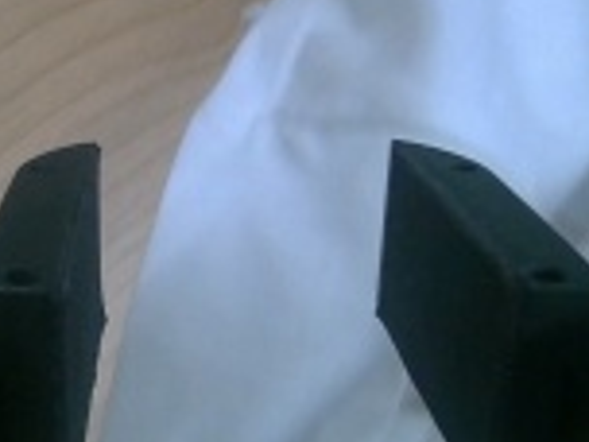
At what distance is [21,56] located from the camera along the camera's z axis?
211 millimetres

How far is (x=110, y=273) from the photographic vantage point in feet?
0.623

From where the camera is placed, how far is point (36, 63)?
21.1 cm

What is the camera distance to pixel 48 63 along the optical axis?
21.2cm

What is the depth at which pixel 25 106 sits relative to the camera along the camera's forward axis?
20.4cm

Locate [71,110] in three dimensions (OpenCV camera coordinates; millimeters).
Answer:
(-57, -28, 207)

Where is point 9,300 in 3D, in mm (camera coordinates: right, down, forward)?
(-25, 7, 71)

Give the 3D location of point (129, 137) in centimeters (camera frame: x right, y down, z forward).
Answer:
(-4.2, -2.1, 20.7)

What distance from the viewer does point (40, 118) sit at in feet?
0.669

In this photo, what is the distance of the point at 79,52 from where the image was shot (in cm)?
21.6

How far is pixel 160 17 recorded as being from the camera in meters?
0.227

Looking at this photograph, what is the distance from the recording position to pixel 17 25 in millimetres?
215
